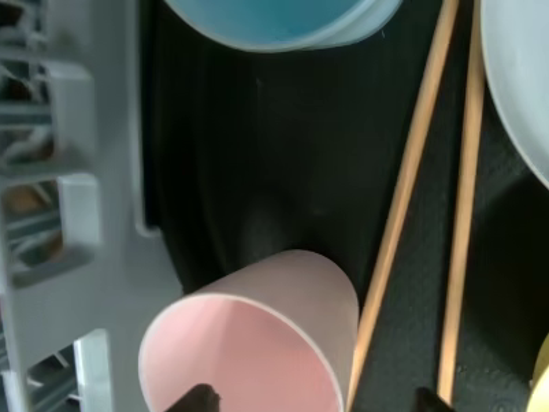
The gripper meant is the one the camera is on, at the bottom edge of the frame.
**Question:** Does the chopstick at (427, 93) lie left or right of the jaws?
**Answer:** right

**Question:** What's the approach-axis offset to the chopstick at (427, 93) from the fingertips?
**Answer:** 0.121 metres

